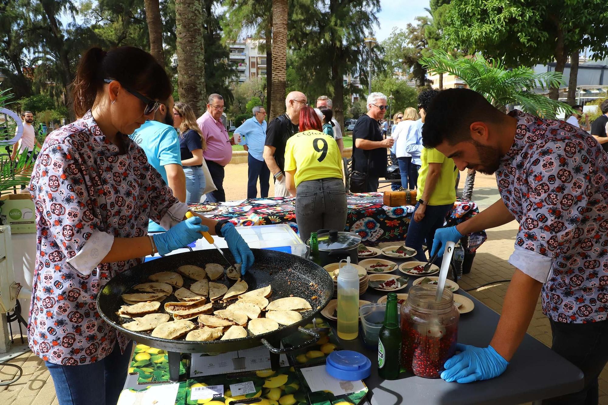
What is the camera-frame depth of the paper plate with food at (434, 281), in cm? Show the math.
Edge pixels: (413, 281), (458, 288)
Actual span across the view ≈ 21.3 cm
Span in the image = sqrt((458 - 413)^2 + (288 - 281)^2) = 46 px
Focal length ≈ 400 px
Distance from the camera = focal length * actual span / span in the image = 400 * 21.3 / 46 = 185.2 cm
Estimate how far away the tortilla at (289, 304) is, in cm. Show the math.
Edge pixels: (266, 307), (312, 307)
Actual span across the view ≈ 16.2 cm
Span in the image = 312 - 266 = 46 px
Distance from the camera = focal length * actual span / span in the image = 400 * 16.2 / 46 = 140.9 cm
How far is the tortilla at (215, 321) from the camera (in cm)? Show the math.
Edge pixels: (197, 318), (233, 324)
Actual span across the view ≈ 12.0 cm
Span in the image = sqrt((233 - 197)^2 + (324 - 318)^2) = 36 px
Distance from the camera = focal length * actual span / span in the image = 400 * 12.0 / 36 = 133.3 cm
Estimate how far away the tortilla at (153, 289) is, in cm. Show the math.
Edge pixels: (134, 286), (172, 292)
Actual span across the view ≈ 15.0 cm
Span in the image = sqrt((172 - 134)^2 + (292 - 286)^2) = 38 px
Distance from the camera = focal length * actual span / span in the image = 400 * 15.0 / 38 = 157.9 cm
